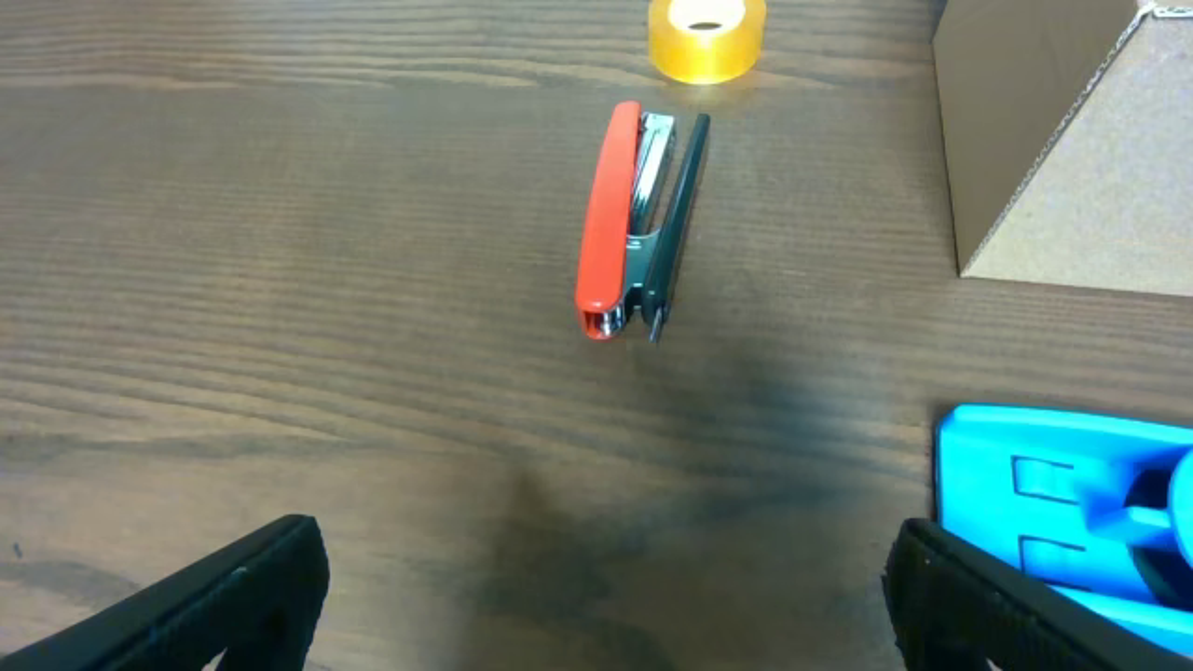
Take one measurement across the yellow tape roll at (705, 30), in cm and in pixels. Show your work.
True size: about 5.0 cm
Edges: (649, 41), (761, 41)
Size in the image = 761 - 649 = 112 px
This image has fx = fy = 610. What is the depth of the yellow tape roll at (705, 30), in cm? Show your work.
Depth = focal length * true size / size in the image = 610 * 5.0 / 112 = 27.2 cm
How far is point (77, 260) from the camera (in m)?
0.260
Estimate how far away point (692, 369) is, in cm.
20.3
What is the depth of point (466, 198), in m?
0.254
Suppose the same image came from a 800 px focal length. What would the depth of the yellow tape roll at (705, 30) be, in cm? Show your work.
Depth = focal length * true size / size in the image = 800 * 5.0 / 112 = 35.7 cm
